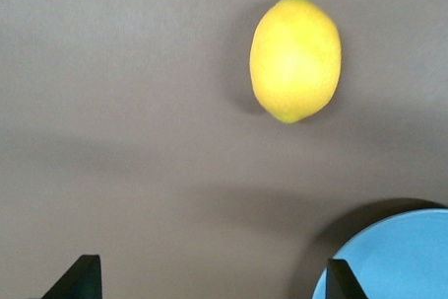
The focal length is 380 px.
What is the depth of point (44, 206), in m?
0.336
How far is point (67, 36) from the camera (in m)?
0.308
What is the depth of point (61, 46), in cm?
30.9
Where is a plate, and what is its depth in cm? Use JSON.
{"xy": [444, 265], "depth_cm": 33.6}
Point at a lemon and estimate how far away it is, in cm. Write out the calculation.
Location: (295, 48)
Edge pixels: (257, 98), (333, 21)
Size in pixels = sqrt((333 - 257)^2 + (98 - 21)^2) = 108 px
Real size ≈ 7.2 cm
Distance = focal length * real size / size in pixels = 380 * 7.2 / 108 = 25.3 cm
